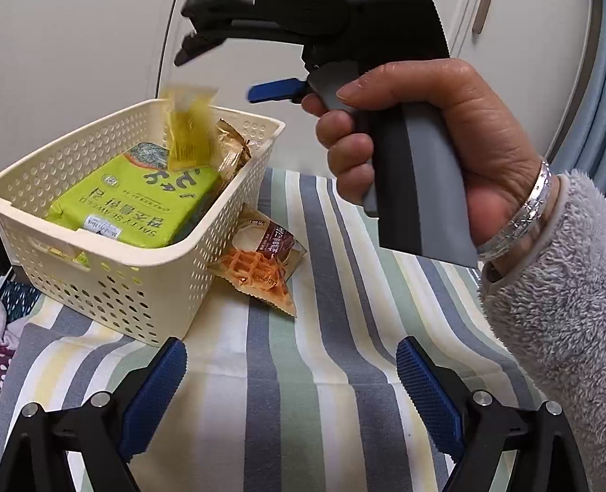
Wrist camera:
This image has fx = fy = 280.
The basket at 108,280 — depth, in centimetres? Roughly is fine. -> 13 cm
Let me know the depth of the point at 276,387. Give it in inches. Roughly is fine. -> 6 in
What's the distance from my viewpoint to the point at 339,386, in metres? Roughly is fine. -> 0.16 m
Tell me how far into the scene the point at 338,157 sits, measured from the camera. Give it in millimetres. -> 127 mm
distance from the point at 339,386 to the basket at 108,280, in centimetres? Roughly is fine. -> 15 cm
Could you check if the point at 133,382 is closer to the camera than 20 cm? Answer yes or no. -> Yes
